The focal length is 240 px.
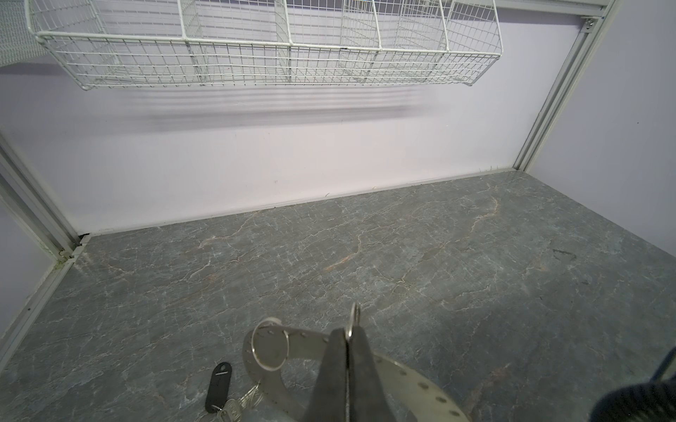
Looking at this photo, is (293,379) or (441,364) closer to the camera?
(293,379)

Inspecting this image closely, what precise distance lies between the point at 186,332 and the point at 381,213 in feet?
1.319

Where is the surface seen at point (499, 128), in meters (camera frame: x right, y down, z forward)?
(0.460, -0.218, 0.695)

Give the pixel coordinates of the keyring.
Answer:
(220, 388)

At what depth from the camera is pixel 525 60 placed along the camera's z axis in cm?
59.3

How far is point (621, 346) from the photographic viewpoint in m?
0.338

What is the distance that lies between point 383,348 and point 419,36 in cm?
52.2

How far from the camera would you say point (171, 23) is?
0.349 meters

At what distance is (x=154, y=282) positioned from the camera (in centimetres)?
37.8

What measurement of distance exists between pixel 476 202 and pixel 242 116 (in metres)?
0.572

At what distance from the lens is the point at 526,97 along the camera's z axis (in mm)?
663

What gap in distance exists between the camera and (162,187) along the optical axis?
470 millimetres

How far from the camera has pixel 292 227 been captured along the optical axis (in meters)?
0.494

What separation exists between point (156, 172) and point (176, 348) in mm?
309

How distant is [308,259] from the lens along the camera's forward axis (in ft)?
1.413

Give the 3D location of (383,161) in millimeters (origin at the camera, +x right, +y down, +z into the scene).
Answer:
(108, -114, 618)

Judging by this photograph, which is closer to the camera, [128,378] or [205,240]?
[128,378]

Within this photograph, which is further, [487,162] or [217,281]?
[487,162]
